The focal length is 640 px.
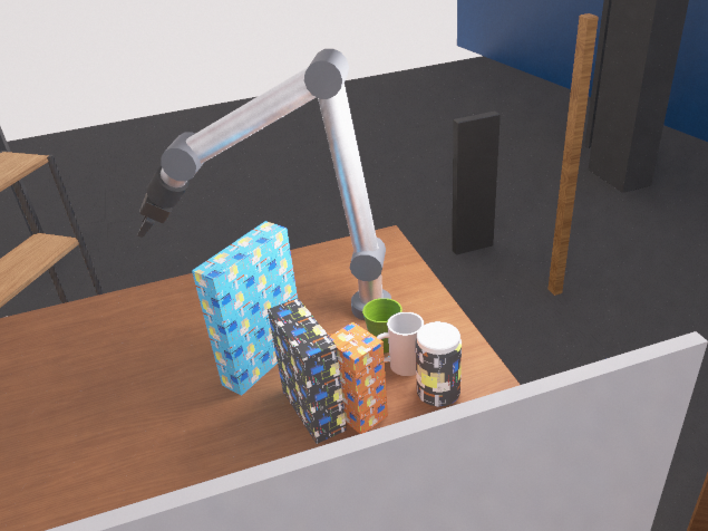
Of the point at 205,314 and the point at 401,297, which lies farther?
the point at 401,297

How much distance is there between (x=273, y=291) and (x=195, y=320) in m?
0.324

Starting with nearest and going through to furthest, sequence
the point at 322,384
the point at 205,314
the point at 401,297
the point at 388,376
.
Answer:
the point at 322,384 < the point at 205,314 < the point at 388,376 < the point at 401,297

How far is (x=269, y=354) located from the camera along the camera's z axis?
4.471 ft

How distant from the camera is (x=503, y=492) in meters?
0.807

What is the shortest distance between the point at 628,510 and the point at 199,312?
103.1 centimetres

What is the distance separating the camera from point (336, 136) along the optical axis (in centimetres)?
125.9

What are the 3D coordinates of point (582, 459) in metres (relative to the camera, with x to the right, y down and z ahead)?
(0.292, 0.248, 0.823)

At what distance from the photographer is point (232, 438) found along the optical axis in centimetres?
123.0

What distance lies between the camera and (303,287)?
1.625m

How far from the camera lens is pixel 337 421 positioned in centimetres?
120.1

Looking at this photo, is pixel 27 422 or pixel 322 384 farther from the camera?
pixel 27 422

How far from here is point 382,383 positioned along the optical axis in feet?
3.911

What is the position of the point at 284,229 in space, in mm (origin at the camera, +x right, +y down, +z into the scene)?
(-138, -73, 1289)

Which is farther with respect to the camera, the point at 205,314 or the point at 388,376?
the point at 388,376

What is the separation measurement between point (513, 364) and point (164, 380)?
5.362ft

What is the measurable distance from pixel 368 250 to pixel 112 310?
26.81 inches

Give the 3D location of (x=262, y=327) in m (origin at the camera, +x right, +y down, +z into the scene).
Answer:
(-0.187, 0.127, 1.318)

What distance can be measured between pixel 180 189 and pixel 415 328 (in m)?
0.570

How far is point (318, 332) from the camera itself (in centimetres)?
113.5

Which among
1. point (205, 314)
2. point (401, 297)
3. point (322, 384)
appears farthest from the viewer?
point (401, 297)

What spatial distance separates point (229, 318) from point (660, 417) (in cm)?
75.2

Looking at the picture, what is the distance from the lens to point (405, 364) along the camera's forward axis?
131.7 centimetres
